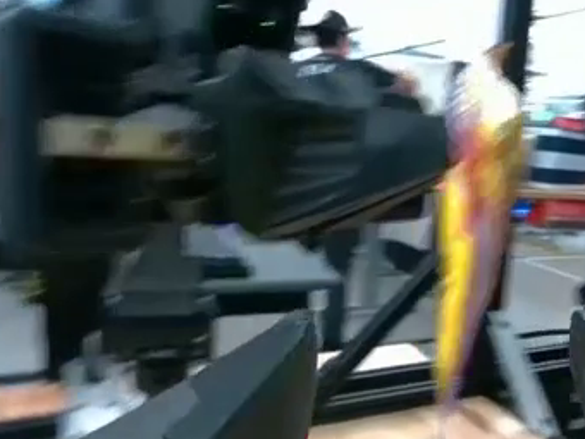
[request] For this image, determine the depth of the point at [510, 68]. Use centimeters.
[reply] 59.2 cm
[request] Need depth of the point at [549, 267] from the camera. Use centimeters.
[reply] 401.5 cm
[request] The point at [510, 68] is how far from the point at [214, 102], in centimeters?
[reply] 50.7 cm
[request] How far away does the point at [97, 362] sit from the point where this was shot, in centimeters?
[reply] 64.9 cm
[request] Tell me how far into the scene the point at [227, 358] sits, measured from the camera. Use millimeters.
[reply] 85 mm
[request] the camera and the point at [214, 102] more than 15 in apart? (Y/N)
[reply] N
